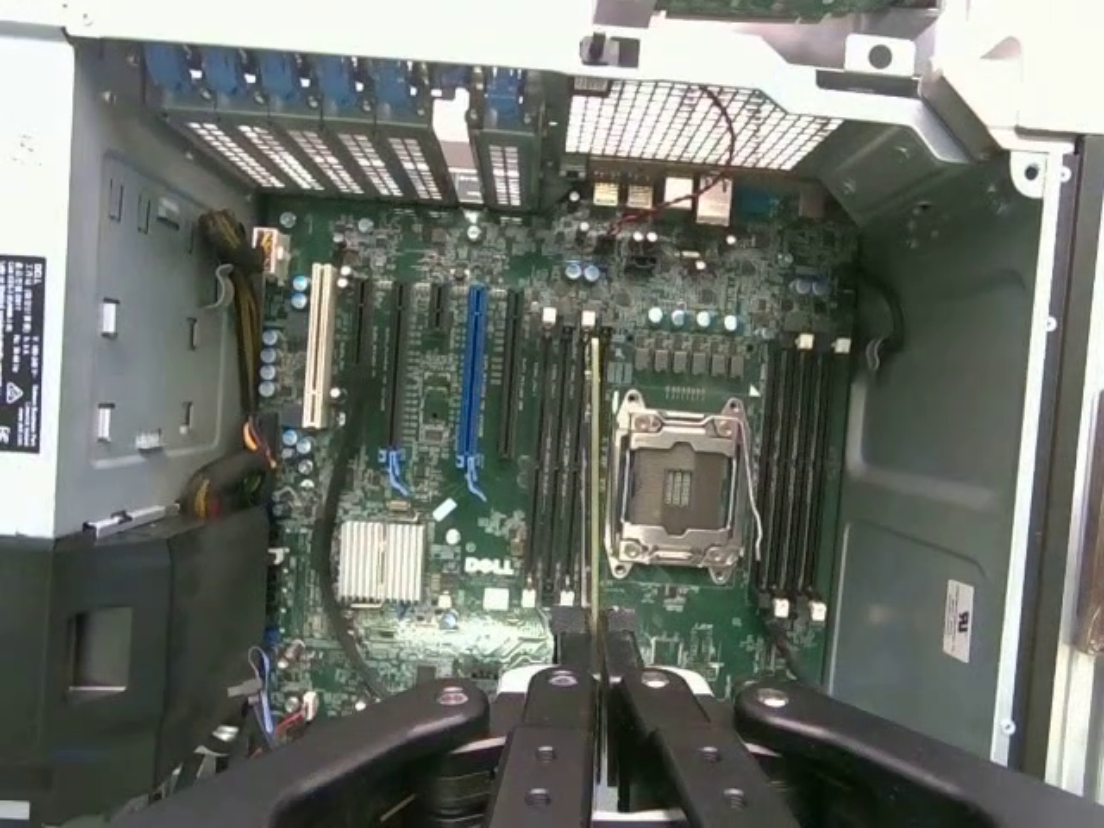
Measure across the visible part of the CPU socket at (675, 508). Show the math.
Actual size ≈ 8.4 cm
Edges: (673, 564), (681, 411)
Apparent size = √((681 - 673)² + (564 - 411)²) = 153 px
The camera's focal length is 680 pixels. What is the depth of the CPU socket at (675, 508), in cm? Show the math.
Depth = focal length × actual size / apparent size = 680 × 8.4 / 153 = 37.3 cm
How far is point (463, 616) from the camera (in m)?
0.374
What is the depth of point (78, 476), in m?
0.236
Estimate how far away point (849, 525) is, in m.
0.369
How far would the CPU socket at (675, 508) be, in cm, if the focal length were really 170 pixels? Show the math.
Depth = focal length × actual size / apparent size = 170 × 8.4 / 153 = 9.3 cm
